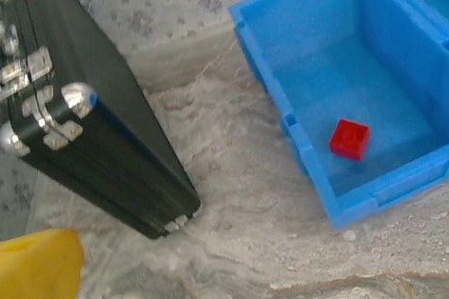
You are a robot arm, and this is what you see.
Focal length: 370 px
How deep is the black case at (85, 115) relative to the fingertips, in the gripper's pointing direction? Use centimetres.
14 centimeters.

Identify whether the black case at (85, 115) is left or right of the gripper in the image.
Left for the black case at (85, 115).

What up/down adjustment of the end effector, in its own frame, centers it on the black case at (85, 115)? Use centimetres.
You'd move 4 centimeters down.

